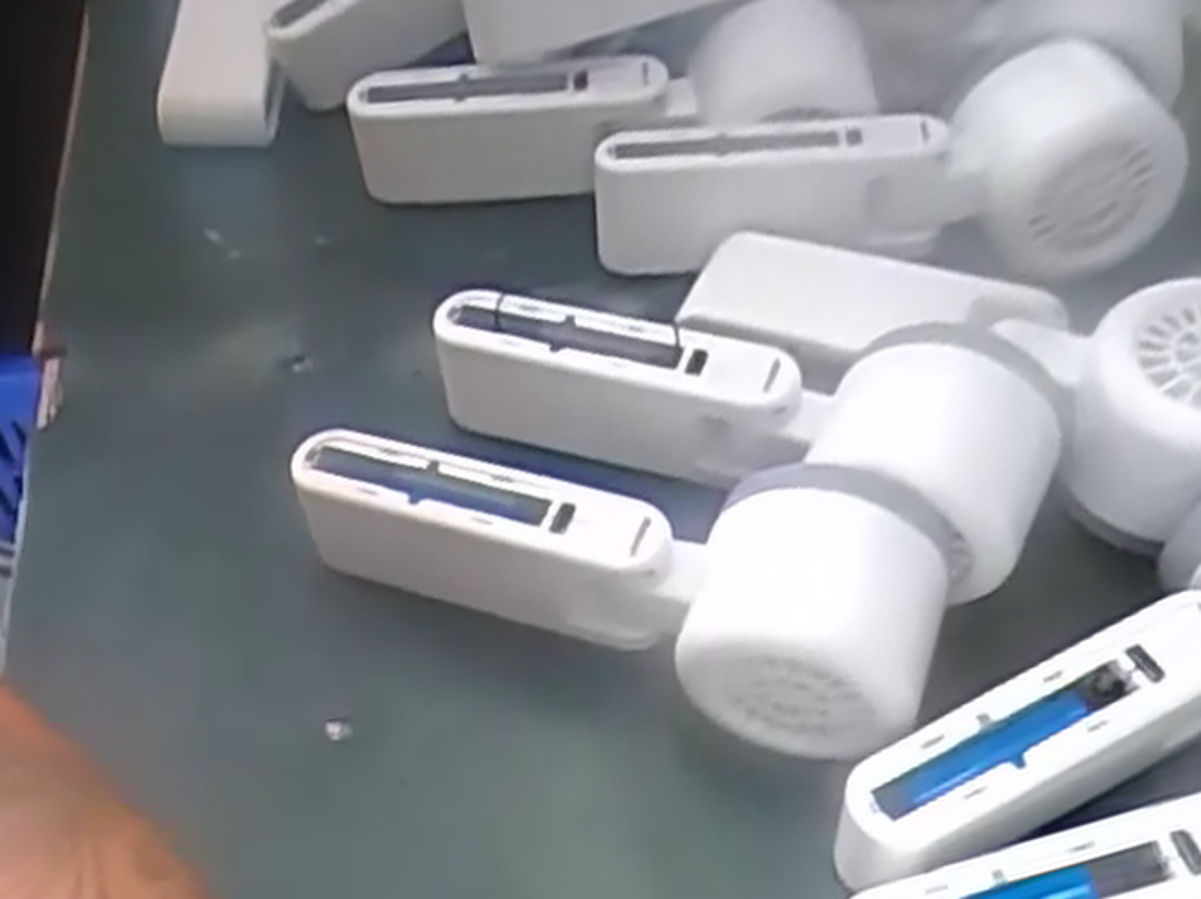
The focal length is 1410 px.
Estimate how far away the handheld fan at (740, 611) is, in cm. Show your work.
Endpoints: (304, 515), (938, 641)
True size ≈ 16.7 cm
Size in pixels = √((938 − 304)² + (641 − 515)²) = 646 px
Distance from the camera = focal length × true size / size in pixels = 1410 × 16.7 / 646 = 36.5 cm
